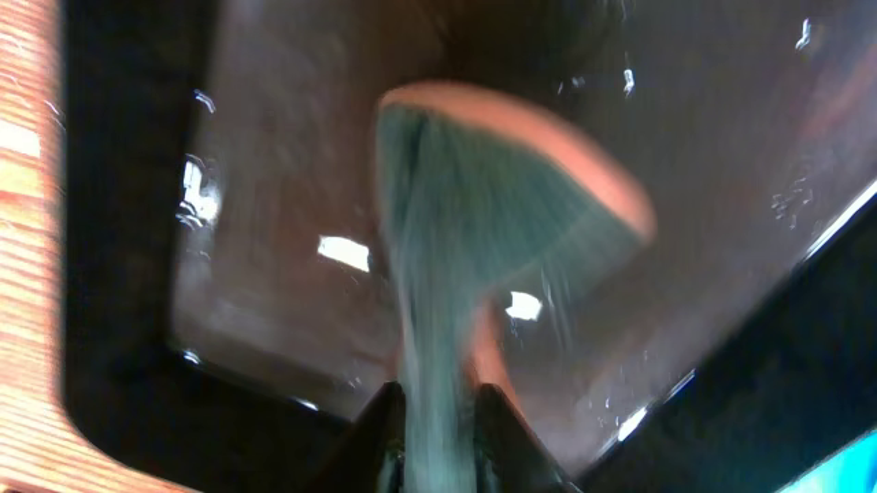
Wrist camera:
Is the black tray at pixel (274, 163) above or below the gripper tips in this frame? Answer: above
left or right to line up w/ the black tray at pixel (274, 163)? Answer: left
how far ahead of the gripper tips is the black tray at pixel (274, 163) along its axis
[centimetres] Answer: 5.4
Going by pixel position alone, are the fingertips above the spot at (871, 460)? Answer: yes
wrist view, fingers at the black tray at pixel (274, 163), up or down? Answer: up
